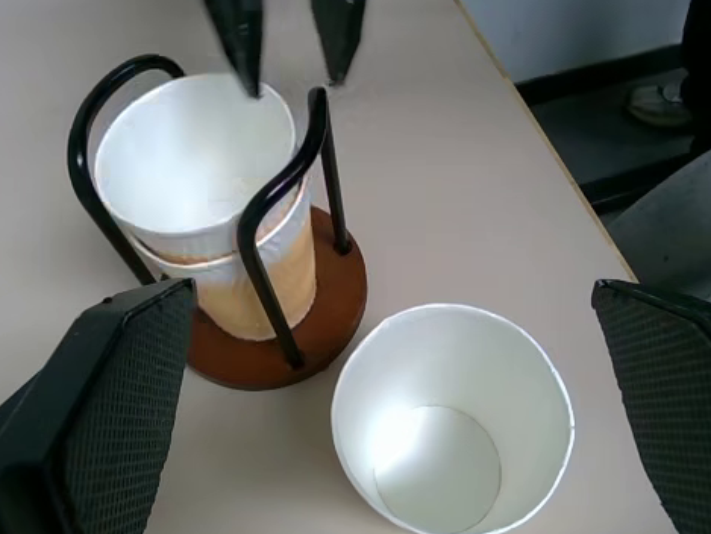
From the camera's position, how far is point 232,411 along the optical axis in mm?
276

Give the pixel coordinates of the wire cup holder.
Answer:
(337,314)

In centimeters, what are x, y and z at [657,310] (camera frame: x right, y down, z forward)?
(4.3, 0.6, 8.7)

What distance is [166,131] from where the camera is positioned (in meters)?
0.229

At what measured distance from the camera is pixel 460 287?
30.3cm

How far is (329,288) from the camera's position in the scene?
296mm

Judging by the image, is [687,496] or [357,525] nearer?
[687,496]

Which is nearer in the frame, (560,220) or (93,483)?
(93,483)

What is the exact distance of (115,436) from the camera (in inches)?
2.76

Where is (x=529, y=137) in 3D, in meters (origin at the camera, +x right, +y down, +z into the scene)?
(0.099, -0.074, 0.345)

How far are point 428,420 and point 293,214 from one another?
113mm

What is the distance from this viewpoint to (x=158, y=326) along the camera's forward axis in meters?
0.086

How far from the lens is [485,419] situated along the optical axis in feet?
0.846

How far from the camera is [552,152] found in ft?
1.110

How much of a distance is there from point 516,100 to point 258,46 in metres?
0.210

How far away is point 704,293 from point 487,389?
0.344 m

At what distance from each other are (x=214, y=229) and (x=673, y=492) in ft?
0.482

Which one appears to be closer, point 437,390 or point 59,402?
point 59,402
